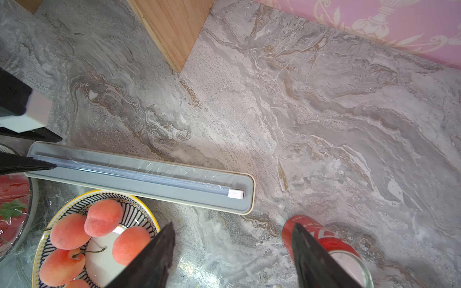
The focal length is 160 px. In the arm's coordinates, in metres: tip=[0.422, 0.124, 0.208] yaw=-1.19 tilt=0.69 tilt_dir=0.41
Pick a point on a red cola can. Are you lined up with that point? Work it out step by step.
Red cola can: pixel (341, 251)
Where the gripper would land if lowered vertically: (234, 202)
Gap right in the image ~ 0.108 m
Gap up in the image ~ -0.036 m
Image right, in the arm's axes = (cos(yaw), sin(yaw)) = (cos(-1.19), sin(-1.19)) = (0.372, -0.928)
Image up, in the arm's axes = (-sin(yaw), cos(yaw)) = (0.928, 0.372)
Move = gap right * image right + gap up * image up = 0.108 * (0.372, -0.928) + (-0.036) * (0.928, 0.372) = (0.007, -0.114) m
New position = tip + move = (0.422, 0.124) + (0.007, -0.114) = (0.429, 0.010) m
Distance to move = sqrt(0.007**2 + (-0.114)**2) = 0.114 m
Lined up (within 0.02 m)? 0.114 >= 0.02, so no
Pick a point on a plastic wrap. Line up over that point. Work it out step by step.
Plastic wrap: pixel (221, 190)
Where the gripper would land if lowered vertically: (234, 202)
Gap right in the image ~ -0.017 m
Gap up in the image ~ 0.016 m
Image right, in the arm's axes = (cos(yaw), sin(yaw)) = (cos(-1.19), sin(-1.19)) = (0.372, -0.928)
Image up, in the arm's axes = (-sin(yaw), cos(yaw)) = (0.928, 0.372)
Move = gap right * image right + gap up * image up = -0.017 * (0.372, -0.928) + 0.016 * (0.928, 0.372) = (0.009, 0.022) m
New position = tip + move = (0.422, 0.124) + (0.009, 0.022) = (0.431, 0.146) m
Distance to move = sqrt(0.009**2 + 0.022**2) = 0.024 m
Lined up before the move (within 0.02 m)? 0.024 >= 0.02, so no
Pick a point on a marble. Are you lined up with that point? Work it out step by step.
Marble: pixel (298, 104)
Where the gripper would land if lowered vertically: (234, 202)
Gap right in the image ~ 0.121 m
Gap up in the image ~ 0.160 m
Image right, in the arm's axes = (cos(yaw), sin(yaw)) = (cos(-1.19), sin(-1.19)) = (0.372, -0.928)
Image up, in the arm's axes = (-sin(yaw), cos(yaw)) = (0.928, 0.372)
Move = gap right * image right + gap up * image up = 0.121 * (0.372, -0.928) + 0.160 * (0.928, 0.372) = (0.193, -0.053) m
New position = tip + move = (0.422, 0.124) + (0.193, -0.053) = (0.615, 0.071) m
Distance to move = sqrt(0.193**2 + (-0.053)**2) = 0.200 m
Lined up (within 0.02 m)? 0.200 >= 0.02, so no
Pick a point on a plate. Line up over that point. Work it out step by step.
Plate: pixel (101, 269)
Where the gripper would land if lowered vertically: (234, 202)
Gap right in the image ~ -0.221 m
Gap up in the image ~ -0.108 m
Image right, in the arm's axes = (cos(yaw), sin(yaw)) = (cos(-1.19), sin(-1.19)) = (0.372, -0.928)
Image up, in the arm's axes = (-sin(yaw), cos(yaw)) = (0.928, 0.372)
Move = gap right * image right + gap up * image up = -0.221 * (0.372, -0.928) + (-0.108) * (0.928, 0.372) = (-0.182, 0.165) m
New position = tip + move = (0.422, 0.124) + (-0.182, 0.165) = (0.240, 0.289) m
Distance to move = sqrt((-0.182)**2 + 0.165**2) = 0.246 m
Lined up before the move (within 0.02 m)? 0.246 >= 0.02, so no
